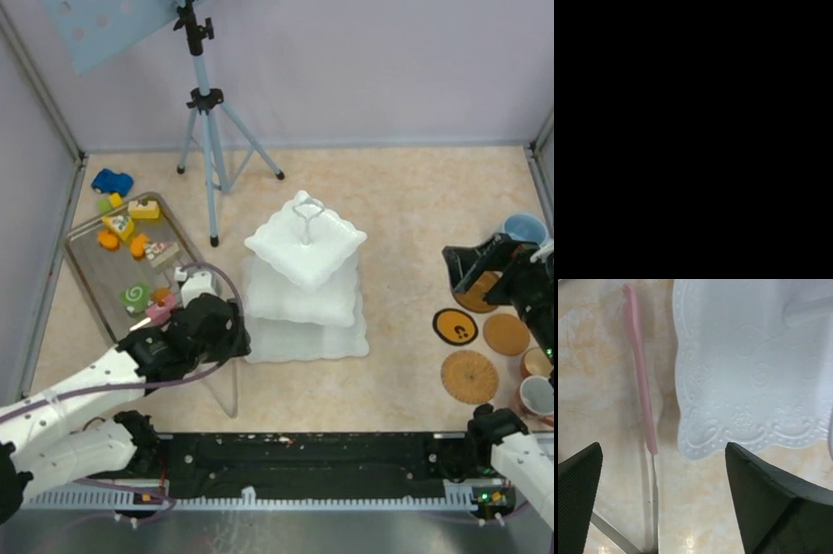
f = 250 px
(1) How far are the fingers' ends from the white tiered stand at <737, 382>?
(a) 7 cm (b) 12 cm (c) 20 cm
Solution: (b) 12 cm
